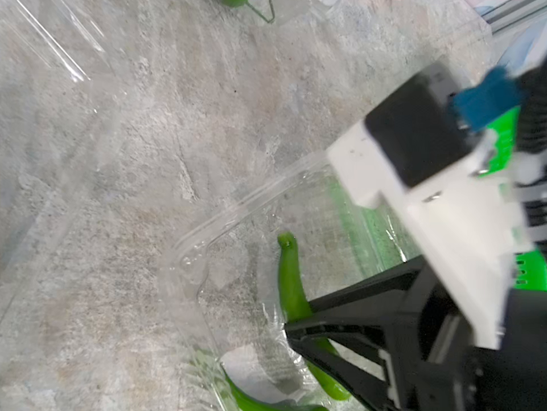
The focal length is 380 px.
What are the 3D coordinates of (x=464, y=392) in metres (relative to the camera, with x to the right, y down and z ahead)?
(0.063, 0.059, 0.131)

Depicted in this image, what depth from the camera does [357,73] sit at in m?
0.37

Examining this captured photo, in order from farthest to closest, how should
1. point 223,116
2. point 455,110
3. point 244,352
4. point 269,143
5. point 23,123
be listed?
point 269,143 > point 223,116 > point 244,352 > point 23,123 > point 455,110

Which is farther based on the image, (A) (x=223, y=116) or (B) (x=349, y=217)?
(B) (x=349, y=217)

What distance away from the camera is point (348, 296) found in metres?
0.22

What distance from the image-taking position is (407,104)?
0.14 metres

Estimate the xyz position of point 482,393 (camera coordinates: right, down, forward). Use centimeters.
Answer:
(7.9, 6.8, 15.1)

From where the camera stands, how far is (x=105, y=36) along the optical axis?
0.648 ft

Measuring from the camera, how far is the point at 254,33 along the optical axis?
0.912ft

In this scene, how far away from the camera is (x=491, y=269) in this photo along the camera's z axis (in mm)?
151

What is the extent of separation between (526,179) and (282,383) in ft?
0.56

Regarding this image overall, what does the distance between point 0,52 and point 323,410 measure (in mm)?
241

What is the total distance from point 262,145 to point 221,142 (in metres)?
0.04

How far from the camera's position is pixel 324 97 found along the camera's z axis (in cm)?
32.2

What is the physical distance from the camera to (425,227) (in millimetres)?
146

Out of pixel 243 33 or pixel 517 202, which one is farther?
pixel 243 33

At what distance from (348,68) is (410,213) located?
0.24 meters

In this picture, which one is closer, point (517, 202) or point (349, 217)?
point (517, 202)

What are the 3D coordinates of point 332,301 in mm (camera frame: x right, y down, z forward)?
(33, 54, 227)

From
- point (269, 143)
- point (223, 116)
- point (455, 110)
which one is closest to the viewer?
point (455, 110)

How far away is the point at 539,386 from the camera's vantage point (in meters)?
0.14

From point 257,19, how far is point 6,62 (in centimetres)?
17.4

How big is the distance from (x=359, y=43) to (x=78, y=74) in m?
0.27
